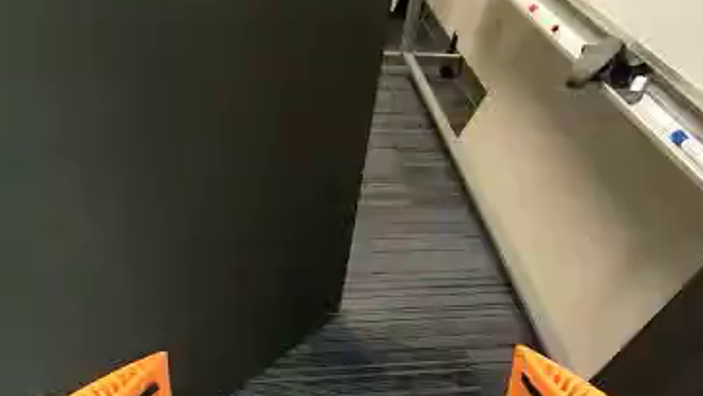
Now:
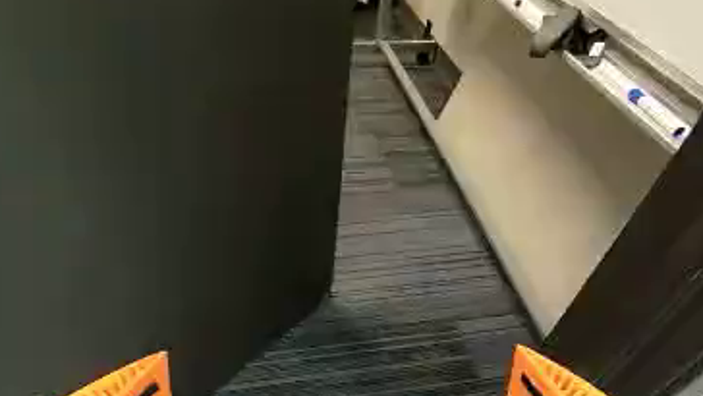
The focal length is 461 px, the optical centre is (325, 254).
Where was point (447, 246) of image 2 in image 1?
[461, 270]
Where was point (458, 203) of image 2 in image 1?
[476, 226]
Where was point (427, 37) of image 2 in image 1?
[452, 51]
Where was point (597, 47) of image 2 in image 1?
[639, 81]
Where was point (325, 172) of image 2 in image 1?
[344, 192]
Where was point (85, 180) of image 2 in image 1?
[97, 196]
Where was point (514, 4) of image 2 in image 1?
[551, 29]
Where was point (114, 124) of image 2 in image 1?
[131, 140]
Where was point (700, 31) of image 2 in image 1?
out of view
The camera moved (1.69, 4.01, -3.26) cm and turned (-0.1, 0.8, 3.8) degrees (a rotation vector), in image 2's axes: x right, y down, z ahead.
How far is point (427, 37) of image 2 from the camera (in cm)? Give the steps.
Match in image 1: (452, 51)
Lens distortion: small
Without the rotation = (452, 51) rotated by (0.1, -0.8, -3.8) degrees = (432, 43)
Shift in y = 43 - 37 = 6 px, too small to triangulate
Depth ~ 195.2 cm
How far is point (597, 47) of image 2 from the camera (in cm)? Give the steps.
Match in image 1: (639, 81)
Lens distortion: small
Without the rotation = (639, 81) rotated by (0.1, -0.8, -3.8) degrees = (618, 62)
Shift in x = 618 - 597 = 21 px
Pixels from centre = 618 - 325 = 293 px
Depth = (focal length * move right - pixels from centre * move ahead) / shift = (461 * 1.69 - 293 * (-3.26)) / 21 = (779.09 - (-955.18)) / 21 = 1734.27 / 21 = 82.6 cm
